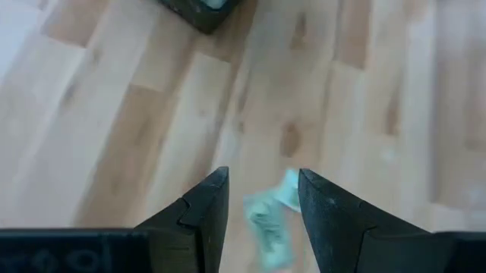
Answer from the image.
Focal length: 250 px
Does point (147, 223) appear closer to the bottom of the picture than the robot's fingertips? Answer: yes
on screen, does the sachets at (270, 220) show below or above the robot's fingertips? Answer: below
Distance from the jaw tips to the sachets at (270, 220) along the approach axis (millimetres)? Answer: 74mm
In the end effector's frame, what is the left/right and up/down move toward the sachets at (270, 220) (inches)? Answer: 0.4in right, 3.1in down
